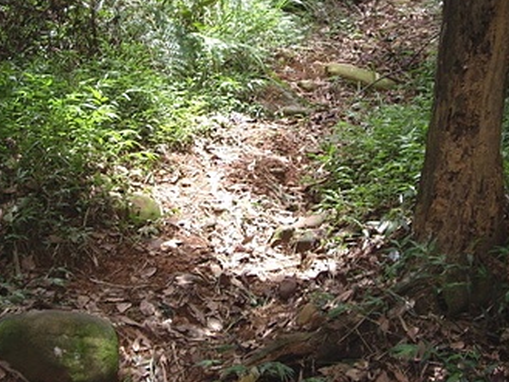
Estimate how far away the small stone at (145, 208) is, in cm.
354.2
